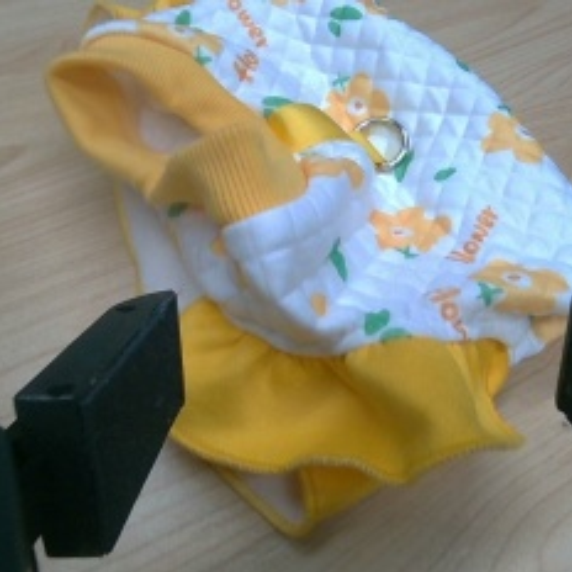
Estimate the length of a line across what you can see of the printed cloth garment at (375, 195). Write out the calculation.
True span ≈ 14.8 cm
Edges: (147, 290), (525, 133)
Apparent span = √((525 - 147)² + (290 - 133)²) = 409 px
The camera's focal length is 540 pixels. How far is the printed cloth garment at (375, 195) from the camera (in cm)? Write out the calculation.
Distance = focal length · true span / apparent span = 540 · 14.8 / 409 = 19.5 cm
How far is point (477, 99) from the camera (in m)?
0.207
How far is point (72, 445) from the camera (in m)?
0.066
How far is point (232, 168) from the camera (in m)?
0.130
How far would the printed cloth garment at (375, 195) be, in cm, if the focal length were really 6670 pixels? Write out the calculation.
Distance = focal length · true span / apparent span = 6670 · 14.8 / 409 = 241.4 cm
